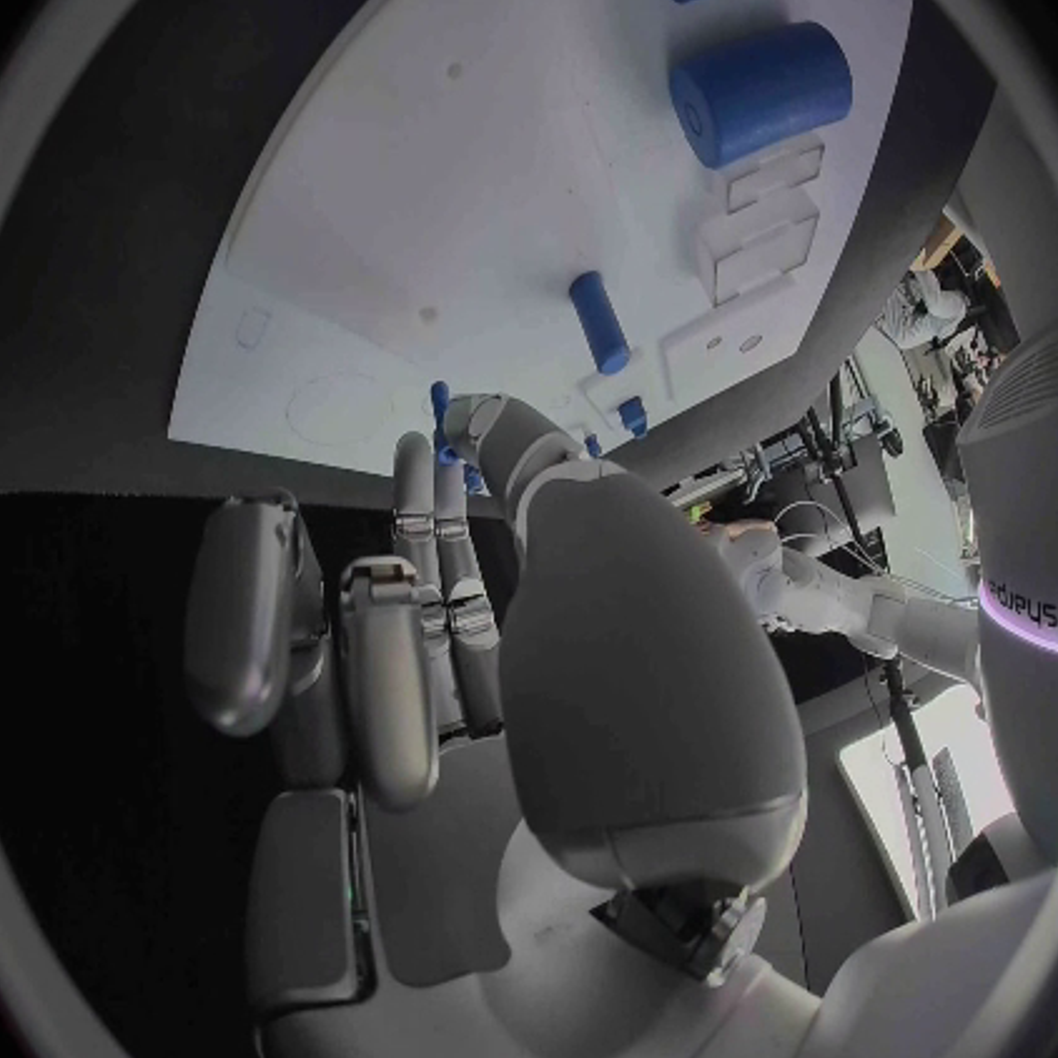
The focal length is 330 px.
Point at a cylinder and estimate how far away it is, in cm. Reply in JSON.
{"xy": [590, 299], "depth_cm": 13.5}
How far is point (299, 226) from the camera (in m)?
0.073
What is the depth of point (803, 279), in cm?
18.4
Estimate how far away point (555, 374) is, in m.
0.224
